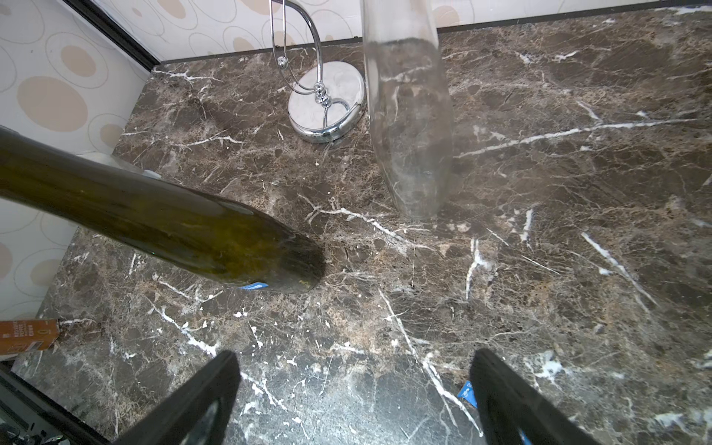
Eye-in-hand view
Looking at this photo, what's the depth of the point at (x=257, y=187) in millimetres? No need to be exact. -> 438 mm
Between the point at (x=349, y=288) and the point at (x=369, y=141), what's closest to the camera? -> the point at (x=349, y=288)
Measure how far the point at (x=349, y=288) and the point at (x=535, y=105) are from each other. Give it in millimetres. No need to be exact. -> 341 mm
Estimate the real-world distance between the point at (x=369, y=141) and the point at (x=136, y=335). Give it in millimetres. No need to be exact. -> 498 mm
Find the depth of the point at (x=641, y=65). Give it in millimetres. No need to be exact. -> 312 mm
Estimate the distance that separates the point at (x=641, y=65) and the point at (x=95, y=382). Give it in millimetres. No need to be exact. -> 921 mm
